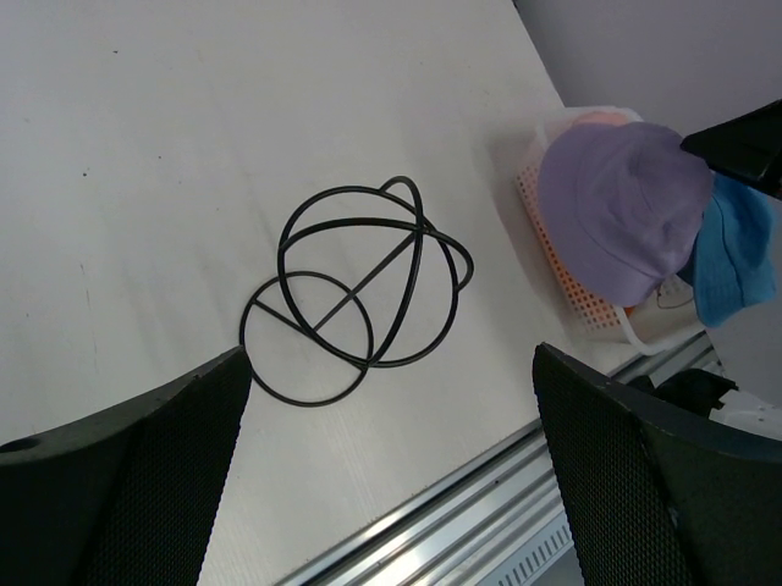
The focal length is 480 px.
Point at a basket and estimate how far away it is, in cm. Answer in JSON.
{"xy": [655, 326], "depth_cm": 66.8}
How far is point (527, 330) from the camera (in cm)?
64.7
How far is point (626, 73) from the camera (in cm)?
82.2
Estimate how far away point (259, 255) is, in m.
0.503
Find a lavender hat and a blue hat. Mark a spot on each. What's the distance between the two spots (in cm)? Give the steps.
Lavender hat: pixel (623, 195), depth ~ 52.3 cm
Blue hat: pixel (734, 269), depth ~ 54.6 cm
Difference in the image plane ~ 16.2 cm
Depth difference = 54.6 - 52.3 = 2.3 cm
Straight-line distance = sqrt(difference in the image plane**2 + depth difference**2) = sqrt(16.2**2 + 2.3**2) = 16.4 cm
